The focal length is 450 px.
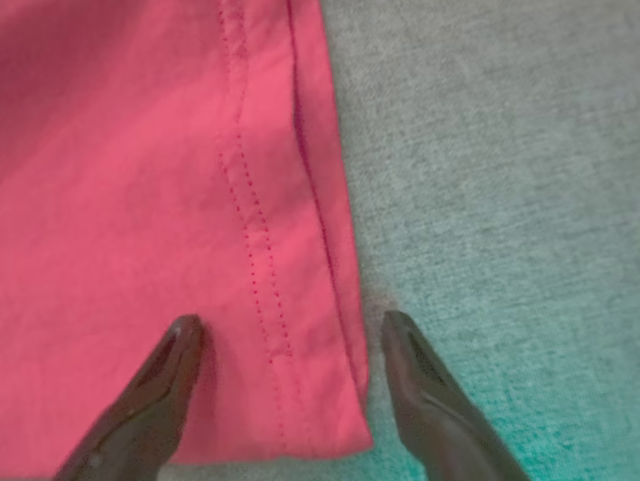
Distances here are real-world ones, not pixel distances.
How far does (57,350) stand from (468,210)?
10.7 cm

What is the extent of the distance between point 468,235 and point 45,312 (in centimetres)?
10.7

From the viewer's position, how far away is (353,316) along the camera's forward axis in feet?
0.336

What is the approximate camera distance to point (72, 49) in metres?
0.119

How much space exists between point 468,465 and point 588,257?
2.34 inches

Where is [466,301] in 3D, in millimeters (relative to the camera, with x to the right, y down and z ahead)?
(33, 14, 104)

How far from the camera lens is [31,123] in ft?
0.395

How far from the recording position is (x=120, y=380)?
103 millimetres

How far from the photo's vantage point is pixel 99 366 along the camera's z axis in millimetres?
104

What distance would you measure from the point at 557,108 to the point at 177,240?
9.4cm

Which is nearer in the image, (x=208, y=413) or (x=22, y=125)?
(x=208, y=413)

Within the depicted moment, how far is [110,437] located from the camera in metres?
0.072

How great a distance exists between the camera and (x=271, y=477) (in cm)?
9.8

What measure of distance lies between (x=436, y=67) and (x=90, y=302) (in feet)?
0.340

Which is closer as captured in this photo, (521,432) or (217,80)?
(521,432)

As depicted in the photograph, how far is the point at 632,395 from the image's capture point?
0.095 meters

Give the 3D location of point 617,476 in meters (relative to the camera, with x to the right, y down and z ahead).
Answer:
(0.063, 0.049, 0.092)

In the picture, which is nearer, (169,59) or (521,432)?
(521,432)

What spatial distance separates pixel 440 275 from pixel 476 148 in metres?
0.031

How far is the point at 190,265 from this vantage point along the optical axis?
108 mm

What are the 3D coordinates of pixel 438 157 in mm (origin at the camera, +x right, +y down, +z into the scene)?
(28, -19, 111)
